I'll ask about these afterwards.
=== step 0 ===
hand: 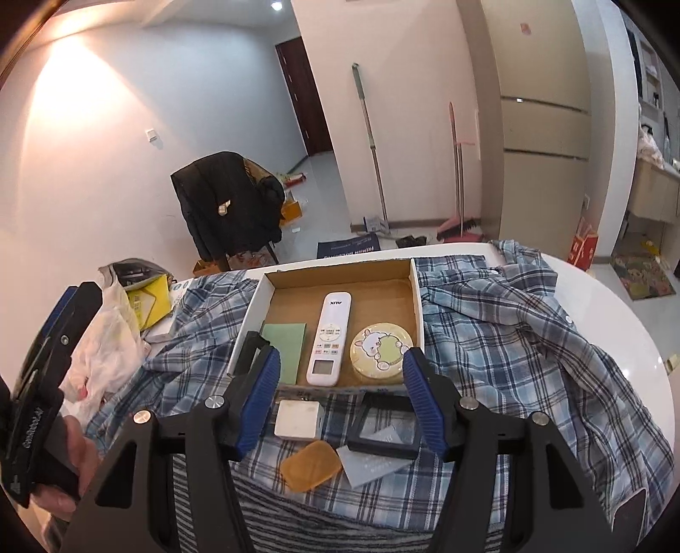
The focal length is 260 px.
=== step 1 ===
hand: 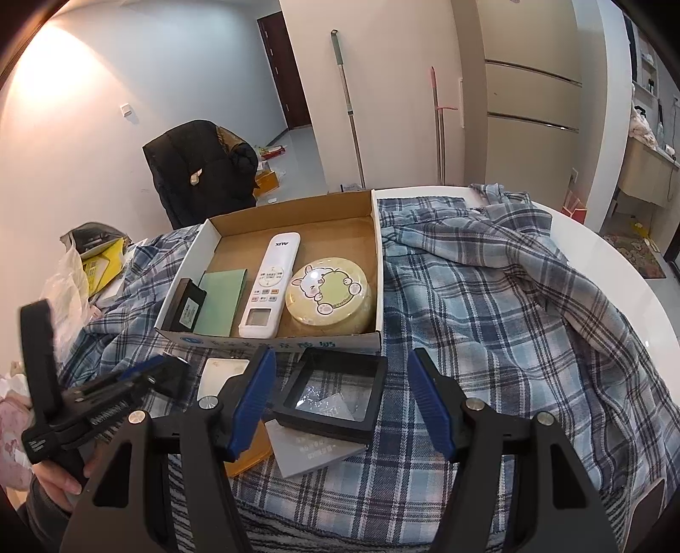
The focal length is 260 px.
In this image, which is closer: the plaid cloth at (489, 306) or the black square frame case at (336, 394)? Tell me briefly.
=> The black square frame case.
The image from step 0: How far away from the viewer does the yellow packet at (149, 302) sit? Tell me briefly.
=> It's 48.5 cm away.
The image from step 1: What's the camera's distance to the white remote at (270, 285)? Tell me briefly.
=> 26.7 cm from the camera.
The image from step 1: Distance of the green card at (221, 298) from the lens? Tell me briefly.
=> Roughly 28.2 cm.
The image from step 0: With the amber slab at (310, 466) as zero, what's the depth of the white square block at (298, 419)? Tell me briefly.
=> Around 3.9 cm deeper.
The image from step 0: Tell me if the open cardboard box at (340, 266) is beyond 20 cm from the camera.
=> Yes.
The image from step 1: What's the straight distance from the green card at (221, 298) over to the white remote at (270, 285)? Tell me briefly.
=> Somewhere around 6.8 cm.
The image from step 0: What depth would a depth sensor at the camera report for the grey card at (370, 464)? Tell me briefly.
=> About 20.7 cm.
